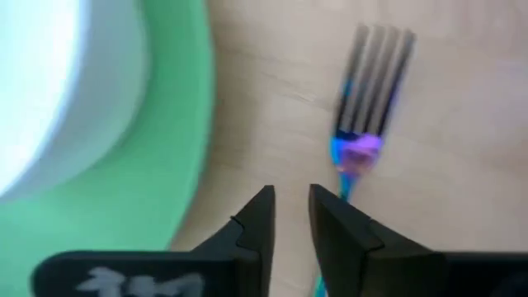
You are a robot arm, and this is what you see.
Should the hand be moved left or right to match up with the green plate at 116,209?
left
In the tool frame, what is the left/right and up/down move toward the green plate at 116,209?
left 4.0 in and down 1.4 in
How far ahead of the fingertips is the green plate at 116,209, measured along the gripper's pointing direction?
1.6 in
